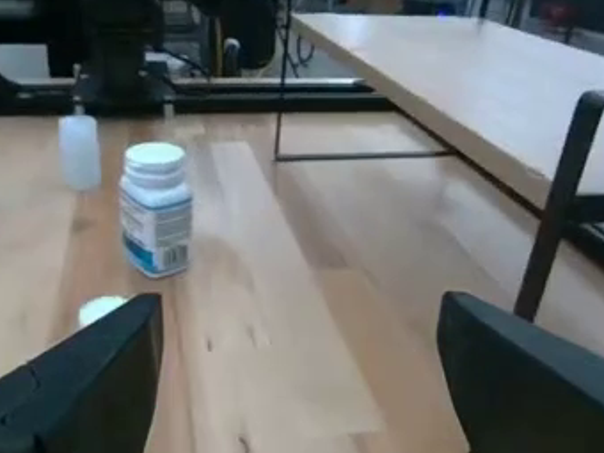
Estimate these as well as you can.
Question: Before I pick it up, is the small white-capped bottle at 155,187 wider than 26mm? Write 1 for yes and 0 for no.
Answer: 1

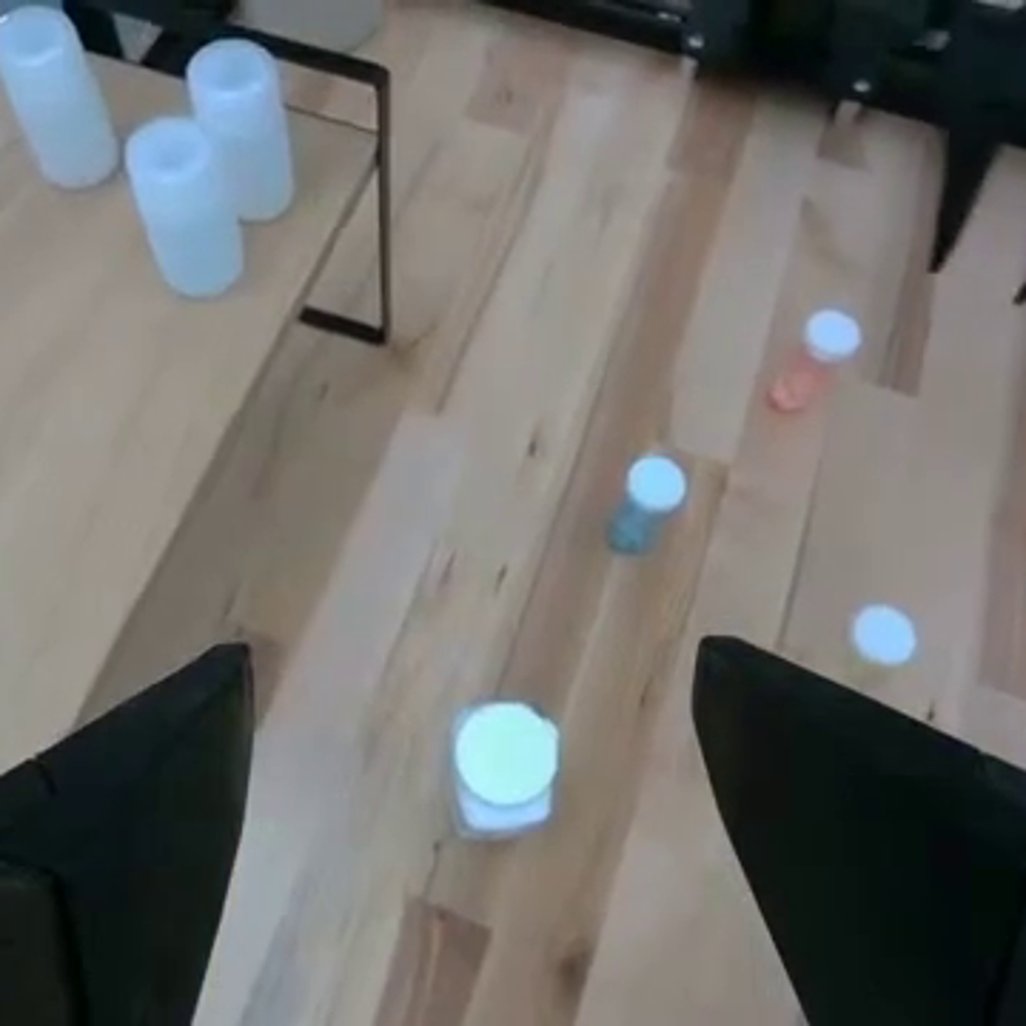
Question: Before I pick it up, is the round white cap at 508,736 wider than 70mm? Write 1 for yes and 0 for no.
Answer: 0

